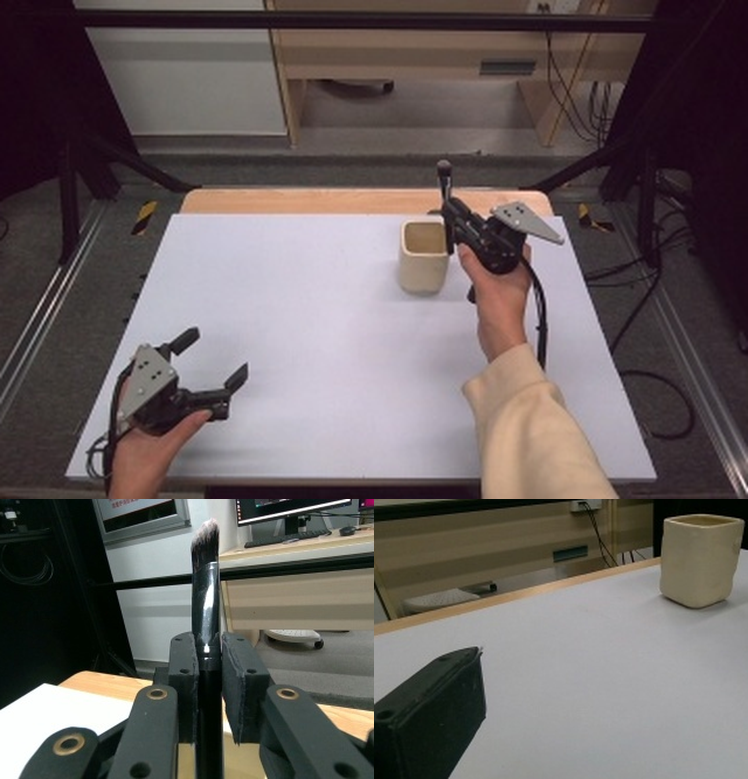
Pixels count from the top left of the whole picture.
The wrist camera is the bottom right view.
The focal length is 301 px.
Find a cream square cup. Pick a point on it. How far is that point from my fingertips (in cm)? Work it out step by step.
Where the fingertips would meet: at (619, 659), depth ~ 11.4 cm
Cream square cup: at (701, 559), depth ~ 36.7 cm
Forward = object depth - fingertip depth = 36.7 - 11.4 = 25.3 cm
Right of the fingertips ~ 12.3 cm
Down from the fingertips ~ -10.7 cm
Total distance = sqrt(forward**2 + right**2 + down**2) = sqrt(25.3**2 + 12.3**2 + (-10.7)**2) = 30.1 cm
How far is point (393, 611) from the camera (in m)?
1.286
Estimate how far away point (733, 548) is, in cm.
37.8
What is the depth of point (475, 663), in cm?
8.7
